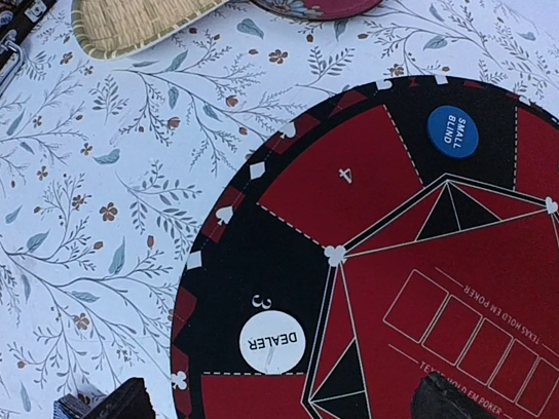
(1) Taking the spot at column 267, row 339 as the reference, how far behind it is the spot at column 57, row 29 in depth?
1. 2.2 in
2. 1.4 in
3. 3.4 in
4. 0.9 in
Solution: 3.
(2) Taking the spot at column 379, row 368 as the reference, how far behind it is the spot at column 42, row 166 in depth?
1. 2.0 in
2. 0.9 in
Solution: 1.
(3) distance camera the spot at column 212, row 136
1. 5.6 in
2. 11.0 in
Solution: 2.
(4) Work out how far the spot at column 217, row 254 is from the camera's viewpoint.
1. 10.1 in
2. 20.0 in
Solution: 1.
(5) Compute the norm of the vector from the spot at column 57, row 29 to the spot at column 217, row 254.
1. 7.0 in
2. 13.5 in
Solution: 2.
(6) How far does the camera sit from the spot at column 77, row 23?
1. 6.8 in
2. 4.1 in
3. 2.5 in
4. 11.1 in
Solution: 4.
